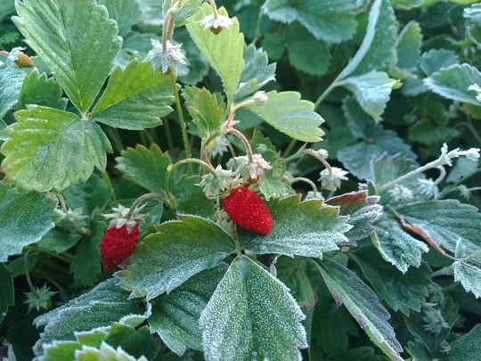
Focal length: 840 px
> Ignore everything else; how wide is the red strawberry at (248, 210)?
0.4 in.
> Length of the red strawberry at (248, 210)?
0.6 in.
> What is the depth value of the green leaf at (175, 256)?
9.7 in.
